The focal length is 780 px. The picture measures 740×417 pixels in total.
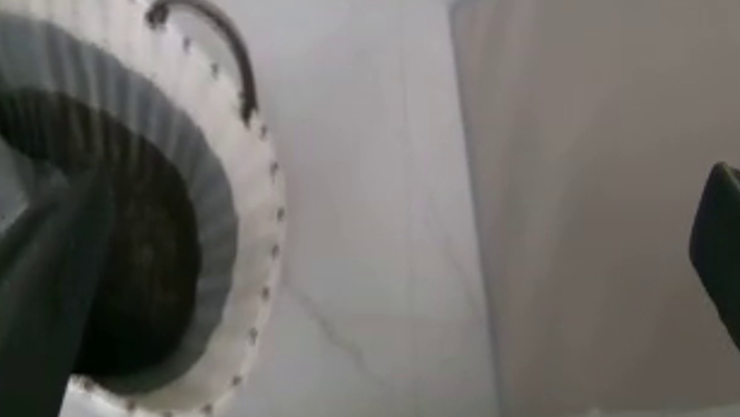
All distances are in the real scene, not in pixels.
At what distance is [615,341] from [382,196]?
1.456 ft

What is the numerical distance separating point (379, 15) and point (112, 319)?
2.375ft

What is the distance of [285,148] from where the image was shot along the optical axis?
128.3cm

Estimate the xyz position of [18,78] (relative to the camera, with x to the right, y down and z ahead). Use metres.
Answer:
(-0.438, -0.162, 0.957)

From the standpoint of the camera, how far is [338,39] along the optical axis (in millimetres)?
1379

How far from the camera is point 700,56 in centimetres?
102.7

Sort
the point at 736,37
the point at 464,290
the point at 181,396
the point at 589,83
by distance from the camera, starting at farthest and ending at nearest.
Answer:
the point at 464,290 → the point at 589,83 → the point at 736,37 → the point at 181,396

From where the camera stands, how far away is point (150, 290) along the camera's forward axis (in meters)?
1.076

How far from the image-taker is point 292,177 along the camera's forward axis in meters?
1.273

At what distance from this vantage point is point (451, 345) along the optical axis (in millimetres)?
1304

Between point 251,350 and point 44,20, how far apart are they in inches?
17.34

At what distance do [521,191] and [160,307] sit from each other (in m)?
0.608

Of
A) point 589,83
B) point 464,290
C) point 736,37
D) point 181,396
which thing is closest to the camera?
point 181,396

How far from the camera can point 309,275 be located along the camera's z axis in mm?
1237

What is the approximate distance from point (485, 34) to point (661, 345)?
63.6 centimetres

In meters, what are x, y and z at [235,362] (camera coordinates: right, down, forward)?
(-0.128, 0.145, 0.731)

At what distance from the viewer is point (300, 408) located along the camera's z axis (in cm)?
117.7

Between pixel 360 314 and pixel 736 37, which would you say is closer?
pixel 736 37

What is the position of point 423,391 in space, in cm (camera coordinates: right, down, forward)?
(8.3, 29.5, 126.1)

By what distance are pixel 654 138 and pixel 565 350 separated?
0.342 metres

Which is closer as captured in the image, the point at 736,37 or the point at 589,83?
the point at 736,37

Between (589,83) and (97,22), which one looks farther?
(589,83)

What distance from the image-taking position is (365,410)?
121.6 cm
